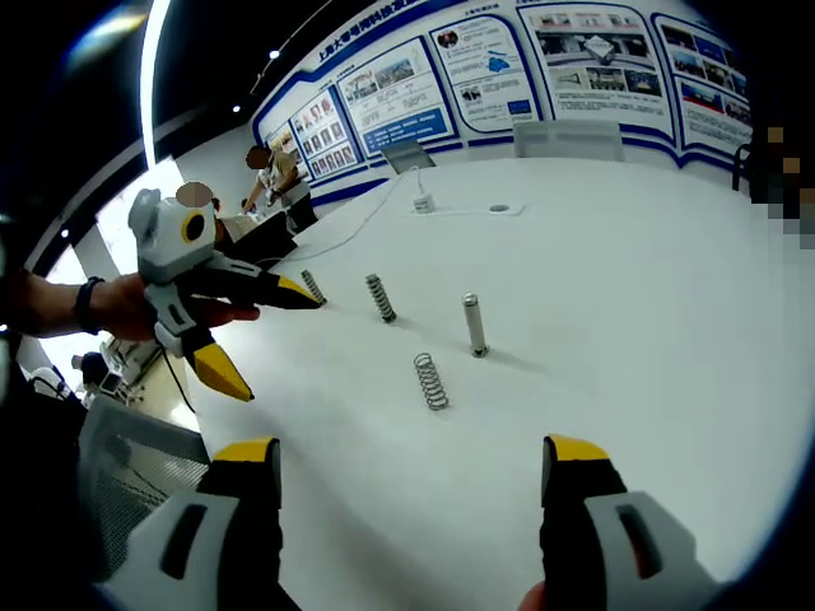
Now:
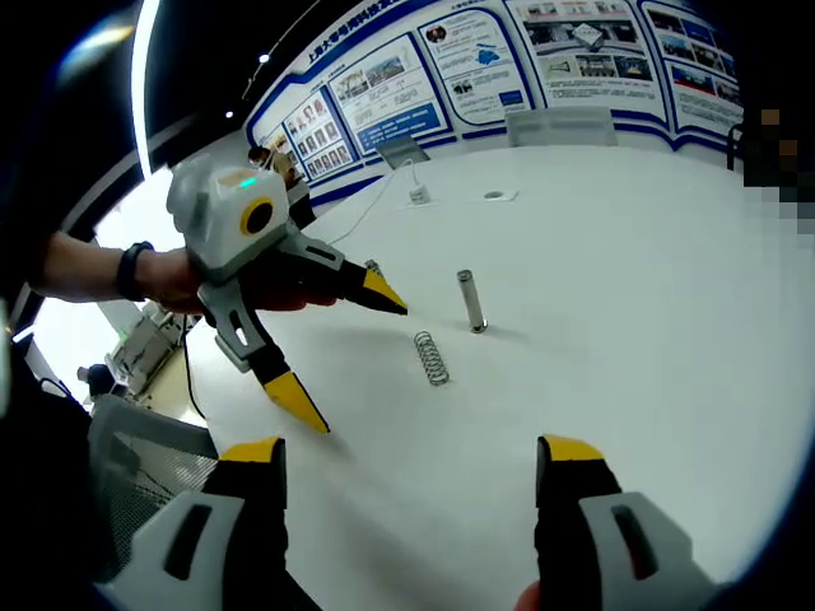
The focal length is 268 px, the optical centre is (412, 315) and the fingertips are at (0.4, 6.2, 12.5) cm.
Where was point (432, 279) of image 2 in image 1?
[435, 296]
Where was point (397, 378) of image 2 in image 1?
[397, 399]
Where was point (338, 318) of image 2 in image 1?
[335, 332]
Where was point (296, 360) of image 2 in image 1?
[290, 372]
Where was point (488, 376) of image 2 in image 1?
[488, 402]
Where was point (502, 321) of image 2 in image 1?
[504, 344]
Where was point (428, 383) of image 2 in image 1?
[427, 408]
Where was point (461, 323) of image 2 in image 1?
[462, 346]
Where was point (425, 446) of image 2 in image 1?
[423, 468]
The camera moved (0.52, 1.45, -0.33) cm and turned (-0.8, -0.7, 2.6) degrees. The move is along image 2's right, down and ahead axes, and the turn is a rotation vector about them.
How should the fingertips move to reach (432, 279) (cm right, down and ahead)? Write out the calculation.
Same point in image 1: (435, 296)
Lens distortion: too large to triangulate
Estimated depth ~ 31.8 cm
Right of the camera = (x - centre x) * depth / focal length = (432 - 412) * 31.8 / 268 = 2.4 cm
Down from the camera = (y - centre y) * depth / focal length = (279 - 315) * 31.8 / 268 = -4.3 cm
From the fingertips = (right, down, depth) - fingertips = (2.4, -4.3, 31.8) - (0.4, 6.2, 12.5) = (2.0, -10.5, 19.3) cm
Between the fingers? no
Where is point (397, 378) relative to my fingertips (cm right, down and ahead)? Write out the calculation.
Same point in image 1: (397, 399)
Lens distortion: too large to triangulate
Estimated depth ~ 22.3 cm
Right of the camera ~ -1.3 cm
Down from the camera ~ 5.4 cm
From the fingertips = (right, down, depth) - fingertips = (-1.3, 5.4, 22.3) - (0.4, 6.2, 12.5) = (-1.7, -0.8, 9.8) cm
Between the fingers? no
